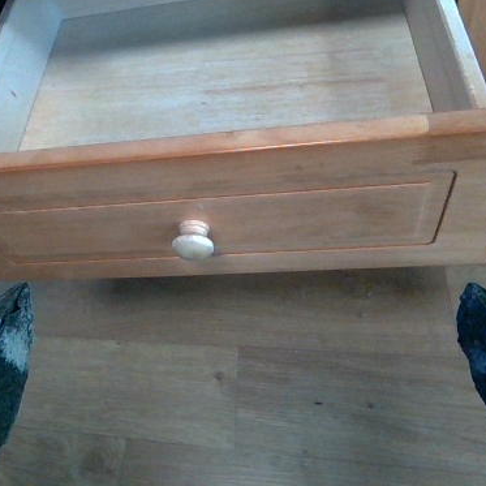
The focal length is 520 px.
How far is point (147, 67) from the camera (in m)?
0.473
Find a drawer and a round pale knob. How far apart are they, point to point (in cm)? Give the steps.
Drawer: pixel (287, 98), depth ≈ 41.9 cm
Round pale knob: pixel (190, 244), depth ≈ 30.6 cm
Difference in the image plane ≈ 12.9 cm
Depth difference = 41.9 - 30.6 = 11.3 cm
Distance = √(difference in the image plane² + depth difference²) = √(12.9² + 11.3²) = 17.1 cm
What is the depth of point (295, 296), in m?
0.628
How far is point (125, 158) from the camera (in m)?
0.264
